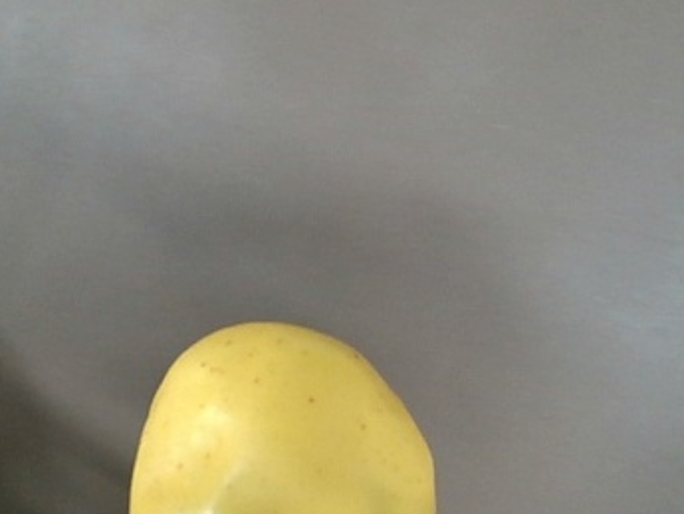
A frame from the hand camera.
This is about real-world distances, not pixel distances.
distance between point (506, 513) and point (177, 290): 0.19 m
point (425, 511) distance to camera: 0.13 m
camera-to-point (419, 266) distance: 0.35 m
